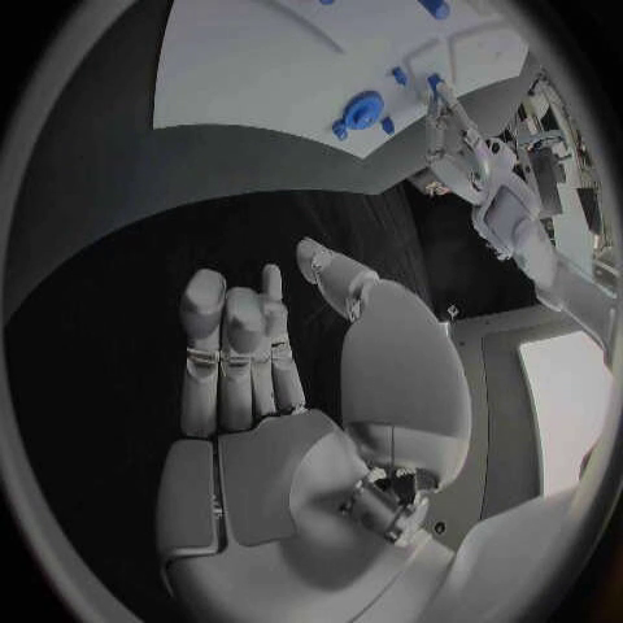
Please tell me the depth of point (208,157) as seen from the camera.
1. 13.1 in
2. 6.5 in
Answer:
2. 6.5 in
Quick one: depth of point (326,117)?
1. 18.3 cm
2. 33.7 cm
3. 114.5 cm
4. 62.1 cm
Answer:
1. 18.3 cm
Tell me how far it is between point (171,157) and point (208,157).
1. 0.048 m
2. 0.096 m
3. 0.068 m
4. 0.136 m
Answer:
1. 0.048 m
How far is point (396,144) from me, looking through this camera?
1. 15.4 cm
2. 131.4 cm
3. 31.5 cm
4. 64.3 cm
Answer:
3. 31.5 cm
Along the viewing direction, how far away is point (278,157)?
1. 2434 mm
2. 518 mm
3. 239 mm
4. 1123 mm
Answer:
3. 239 mm
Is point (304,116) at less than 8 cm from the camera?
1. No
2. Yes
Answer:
1. No
